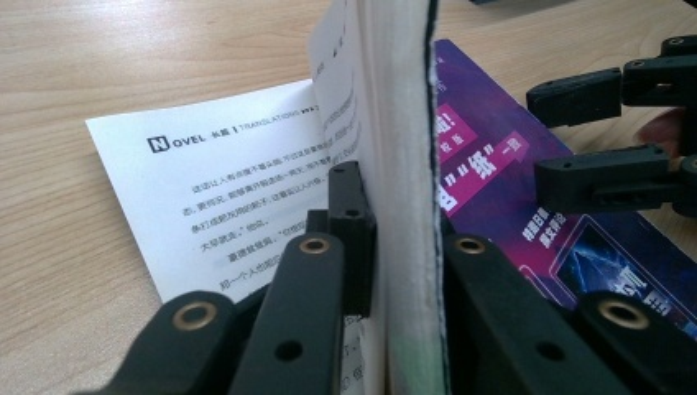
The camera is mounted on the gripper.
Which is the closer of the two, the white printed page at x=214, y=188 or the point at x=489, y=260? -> Going with the point at x=489, y=260.
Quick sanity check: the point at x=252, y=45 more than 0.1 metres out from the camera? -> yes
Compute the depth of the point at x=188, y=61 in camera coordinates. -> It's about 0.162 metres away.
